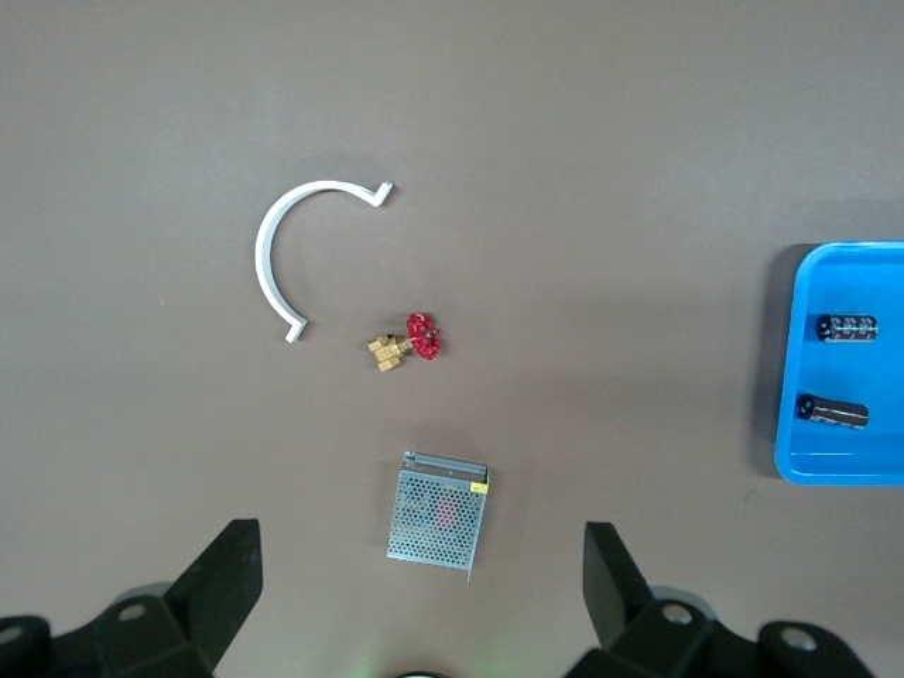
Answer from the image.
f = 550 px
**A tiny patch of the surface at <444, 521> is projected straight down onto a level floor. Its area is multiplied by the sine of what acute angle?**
About 88°.

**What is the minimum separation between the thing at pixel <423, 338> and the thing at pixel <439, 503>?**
About 103 mm.

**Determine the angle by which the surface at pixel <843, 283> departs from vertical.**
About 89°.

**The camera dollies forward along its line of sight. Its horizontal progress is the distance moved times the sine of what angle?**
About 11°.

